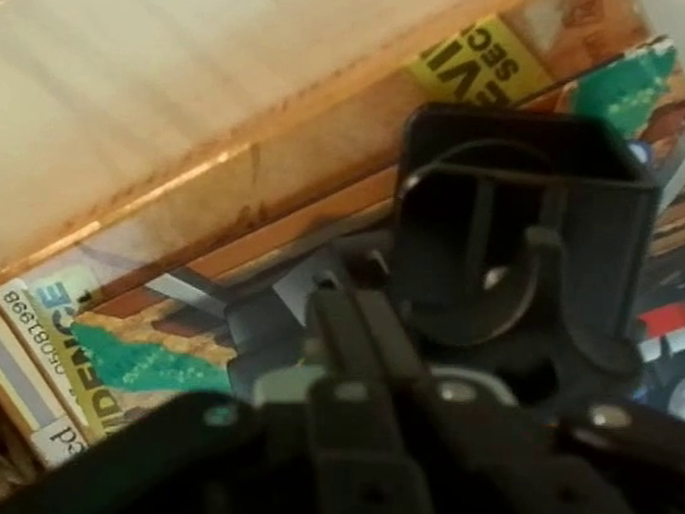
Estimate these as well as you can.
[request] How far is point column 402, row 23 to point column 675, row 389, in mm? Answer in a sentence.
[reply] I get 145 millimeters.
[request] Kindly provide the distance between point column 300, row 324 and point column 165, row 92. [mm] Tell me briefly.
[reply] Around 104 millimeters, point to point.
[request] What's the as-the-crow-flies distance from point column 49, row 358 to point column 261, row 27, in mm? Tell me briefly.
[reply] Somewhere around 141 millimeters.
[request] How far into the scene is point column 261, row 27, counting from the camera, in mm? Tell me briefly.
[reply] Roughly 327 millimeters from the viewpoint.
